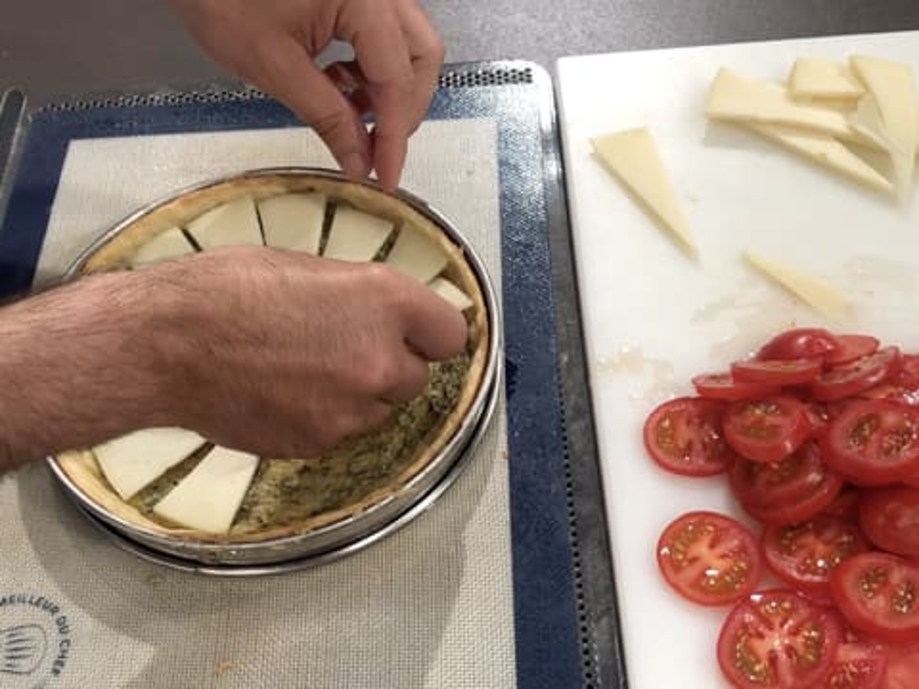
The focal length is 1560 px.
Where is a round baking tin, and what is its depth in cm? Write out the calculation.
Location: (355, 523)
Opposite edges: (167, 565), (485, 274)
Size in pixels = sqrt((485 - 167)^2 + (565 - 274)^2) = 431 px
Real size: about 20.6 cm
Depth = focal length * real size / size in pixels = 1560 * 20.6 / 431 = 74.6 cm
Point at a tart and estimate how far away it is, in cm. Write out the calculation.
Location: (268, 485)
Opposite edges: (173, 538), (399, 198)
Size in pixels = sqrt((399 - 173)^2 + (538 - 198)^2) = 408 px
Real size: about 20.1 cm
Depth = focal length * real size / size in pixels = 1560 * 20.1 / 408 = 76.9 cm
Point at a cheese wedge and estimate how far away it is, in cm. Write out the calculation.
Location: (768, 106)
Opposite edges: (709, 90), (856, 134)
Size in pixels = sqrt((856 - 709)^2 + (134 - 90)^2) = 153 px
Real size: about 8.4 cm
Depth = focal length * real size / size in pixels = 1560 * 8.4 / 153 = 85.6 cm
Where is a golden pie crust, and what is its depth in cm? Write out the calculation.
Location: (270, 188)
Opposite edges: (83, 490), (435, 222)
Size in pixels = sqrt((435 - 83)^2 + (490 - 222)^2) = 442 px
Real size: about 23.2 cm
Depth = focal length * real size / size in pixels = 1560 * 23.2 / 442 = 81.9 cm
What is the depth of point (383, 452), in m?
0.76
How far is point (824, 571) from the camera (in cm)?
70.6
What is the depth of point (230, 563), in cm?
75.1
